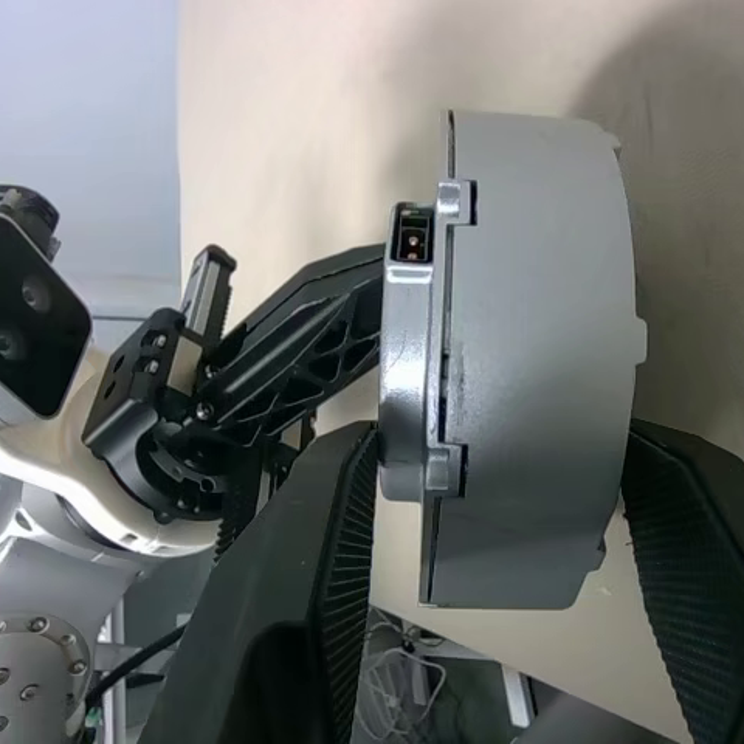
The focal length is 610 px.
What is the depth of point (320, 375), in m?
0.143
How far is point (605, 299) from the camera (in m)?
0.080
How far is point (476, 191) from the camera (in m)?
0.087
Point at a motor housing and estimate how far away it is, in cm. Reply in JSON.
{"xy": [541, 312], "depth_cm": 8.0}
